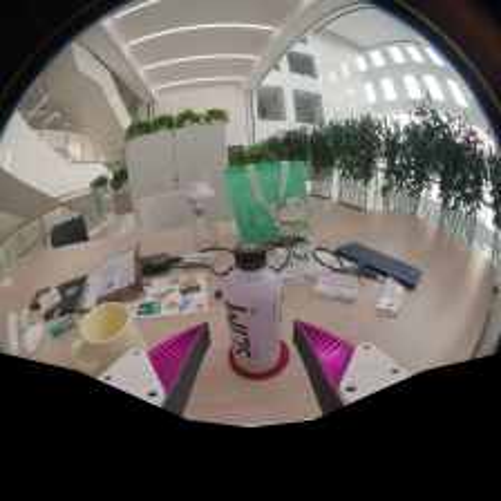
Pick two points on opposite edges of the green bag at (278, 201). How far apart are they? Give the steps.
Actual span ≈ 24.1 cm
Edge pixels: (232, 207), (308, 198)
Span in the image = √((308 - 232)² + (207 - 198)²) = 77 px
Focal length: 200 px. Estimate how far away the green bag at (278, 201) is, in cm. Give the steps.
Depth = focal length × actual span / span in the image = 200 × 24.1 / 77 = 62.6 cm
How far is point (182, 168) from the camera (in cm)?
258.6
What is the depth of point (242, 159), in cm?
280.9
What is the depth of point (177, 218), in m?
1.018
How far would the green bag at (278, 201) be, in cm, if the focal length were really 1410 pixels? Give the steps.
Depth = focal length × actual span / span in the image = 1410 × 24.1 / 77 = 441.3 cm
